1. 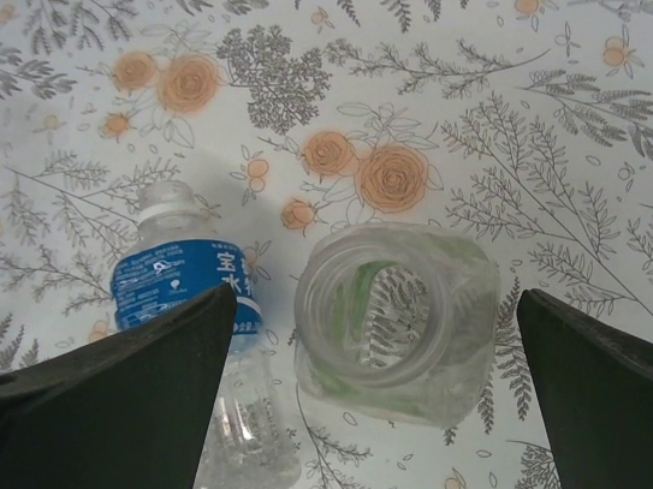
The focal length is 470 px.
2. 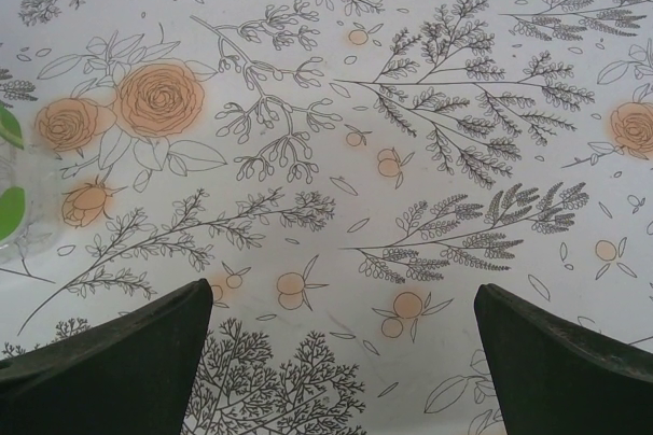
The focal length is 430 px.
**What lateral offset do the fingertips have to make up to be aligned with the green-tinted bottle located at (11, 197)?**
11.3 cm left.

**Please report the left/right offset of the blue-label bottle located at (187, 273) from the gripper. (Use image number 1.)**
My estimate is 8.3 cm left.

